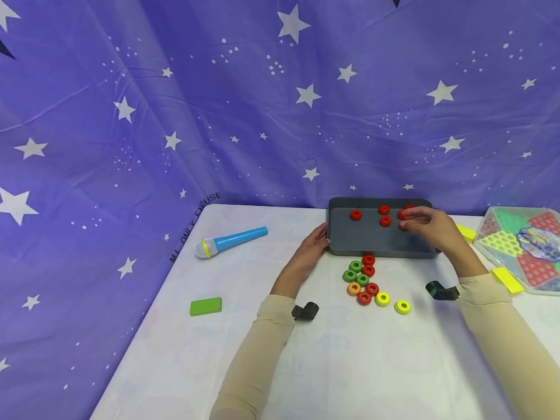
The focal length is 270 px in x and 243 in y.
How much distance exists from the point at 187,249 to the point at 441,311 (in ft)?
1.960

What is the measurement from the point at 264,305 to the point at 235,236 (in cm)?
22.3

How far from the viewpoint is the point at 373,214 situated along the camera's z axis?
2.291 ft

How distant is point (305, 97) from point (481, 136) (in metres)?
0.361

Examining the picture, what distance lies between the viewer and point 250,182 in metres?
0.751

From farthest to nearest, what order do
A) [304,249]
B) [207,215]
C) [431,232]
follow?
[207,215]
[304,249]
[431,232]

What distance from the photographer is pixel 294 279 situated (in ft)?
1.745

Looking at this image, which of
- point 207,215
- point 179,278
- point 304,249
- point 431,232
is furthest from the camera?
point 207,215

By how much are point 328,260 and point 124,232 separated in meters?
0.422

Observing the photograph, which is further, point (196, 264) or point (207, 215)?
point (207, 215)

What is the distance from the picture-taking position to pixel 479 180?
1.914 ft

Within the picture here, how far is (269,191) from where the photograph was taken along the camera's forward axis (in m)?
0.759

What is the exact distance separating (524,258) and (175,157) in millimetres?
833

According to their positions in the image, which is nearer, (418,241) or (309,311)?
(309,311)

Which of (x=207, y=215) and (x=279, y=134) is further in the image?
(x=207, y=215)

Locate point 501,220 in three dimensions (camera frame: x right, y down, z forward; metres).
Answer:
(0.564, 0.029, 0.621)

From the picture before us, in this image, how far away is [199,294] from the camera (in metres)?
0.608

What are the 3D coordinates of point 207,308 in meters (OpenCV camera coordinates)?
(-0.149, 0.228, 0.573)

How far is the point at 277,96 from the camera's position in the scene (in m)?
0.510

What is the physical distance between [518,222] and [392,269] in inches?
14.18

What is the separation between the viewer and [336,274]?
584mm

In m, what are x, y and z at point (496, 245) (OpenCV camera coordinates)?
(0.504, 0.091, 0.571)

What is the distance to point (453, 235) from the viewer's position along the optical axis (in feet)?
1.478
